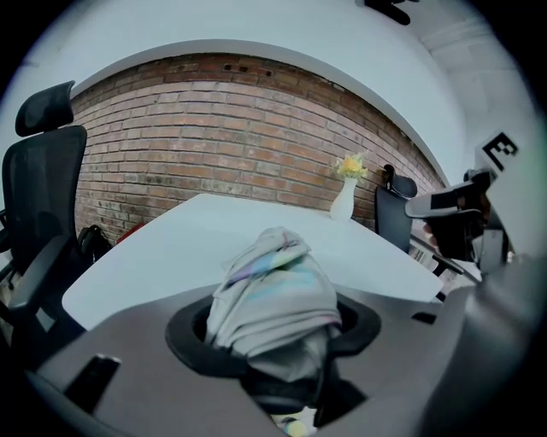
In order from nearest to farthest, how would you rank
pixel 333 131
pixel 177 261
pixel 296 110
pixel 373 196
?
pixel 177 261 < pixel 296 110 < pixel 333 131 < pixel 373 196

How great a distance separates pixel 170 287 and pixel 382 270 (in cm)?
41.6

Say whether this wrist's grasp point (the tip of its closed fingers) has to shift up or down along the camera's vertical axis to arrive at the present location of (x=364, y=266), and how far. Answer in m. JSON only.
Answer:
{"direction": "down", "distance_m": 0.059}

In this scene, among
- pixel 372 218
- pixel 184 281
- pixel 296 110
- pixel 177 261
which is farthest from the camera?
pixel 372 218

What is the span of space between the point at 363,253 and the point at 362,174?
1.249ft

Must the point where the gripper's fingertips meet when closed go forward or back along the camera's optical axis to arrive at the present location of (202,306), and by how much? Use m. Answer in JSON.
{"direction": "back", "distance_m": 0.047}

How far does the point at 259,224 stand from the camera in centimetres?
37.4

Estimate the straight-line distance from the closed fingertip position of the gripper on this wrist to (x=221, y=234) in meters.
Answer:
0.211

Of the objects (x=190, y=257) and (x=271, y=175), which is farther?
(x=271, y=175)

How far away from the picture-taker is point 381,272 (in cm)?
23.9

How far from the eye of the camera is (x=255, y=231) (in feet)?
1.066

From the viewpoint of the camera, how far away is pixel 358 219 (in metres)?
0.779

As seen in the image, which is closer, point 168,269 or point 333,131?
point 168,269

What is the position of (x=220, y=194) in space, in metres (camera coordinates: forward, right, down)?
(0.588, -0.259, -0.117)

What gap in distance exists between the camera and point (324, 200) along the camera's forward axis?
68.8 cm

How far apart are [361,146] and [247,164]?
65.7 cm

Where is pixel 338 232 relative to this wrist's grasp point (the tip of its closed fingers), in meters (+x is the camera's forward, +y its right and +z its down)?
(0.323, 0.220, -0.003)

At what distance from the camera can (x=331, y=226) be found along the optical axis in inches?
18.95

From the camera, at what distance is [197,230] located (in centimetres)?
26.8

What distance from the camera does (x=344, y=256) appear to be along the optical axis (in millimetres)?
286

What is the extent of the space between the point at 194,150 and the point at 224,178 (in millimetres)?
196

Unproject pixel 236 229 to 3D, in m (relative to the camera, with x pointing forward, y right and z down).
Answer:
(0.315, -0.094, 0.027)

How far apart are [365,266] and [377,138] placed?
2.707 ft

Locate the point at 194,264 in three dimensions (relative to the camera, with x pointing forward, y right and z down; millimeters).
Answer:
(177, -124, 72)

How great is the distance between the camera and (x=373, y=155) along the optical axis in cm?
63.9

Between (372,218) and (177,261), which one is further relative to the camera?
(372,218)

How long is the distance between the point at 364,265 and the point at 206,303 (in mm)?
323
